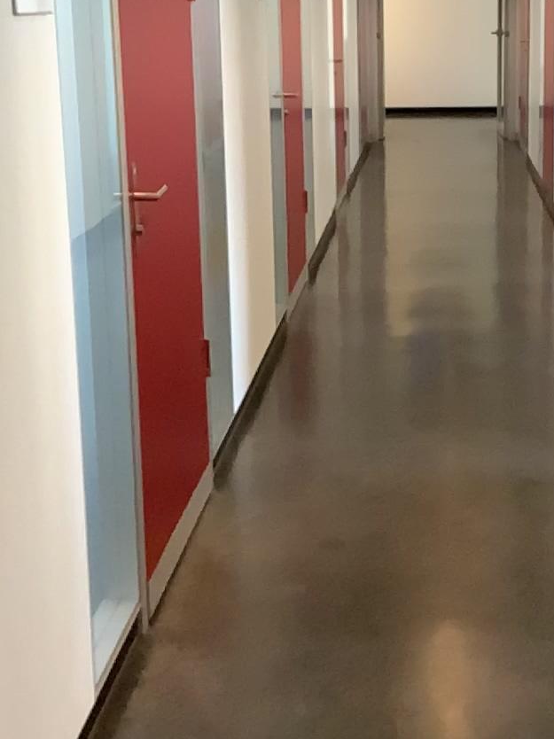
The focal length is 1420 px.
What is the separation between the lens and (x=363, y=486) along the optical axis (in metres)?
4.44

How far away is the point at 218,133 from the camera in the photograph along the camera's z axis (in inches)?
182

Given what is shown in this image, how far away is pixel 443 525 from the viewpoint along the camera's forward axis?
4112 mm

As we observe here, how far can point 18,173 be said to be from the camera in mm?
2481

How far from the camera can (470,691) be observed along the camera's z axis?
10.4 feet

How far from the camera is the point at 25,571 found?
2533 millimetres

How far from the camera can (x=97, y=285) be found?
3.23m

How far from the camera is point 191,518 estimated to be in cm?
418

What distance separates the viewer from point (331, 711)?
3.11 metres
